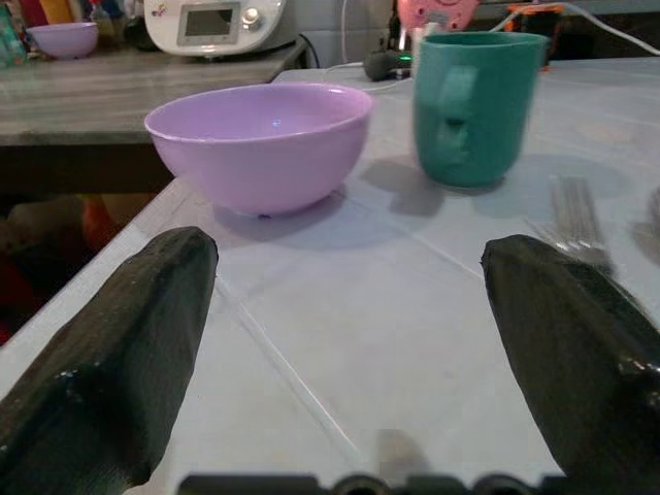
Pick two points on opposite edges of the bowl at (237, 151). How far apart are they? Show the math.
Actual span ≈ 12.2 cm
Edges: (162, 158), (364, 141)
Span in the image = sqrt((364 - 162)^2 + (158 - 141)^2) = 203 px
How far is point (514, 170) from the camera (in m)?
0.314
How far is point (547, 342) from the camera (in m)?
0.074
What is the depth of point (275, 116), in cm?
33.4
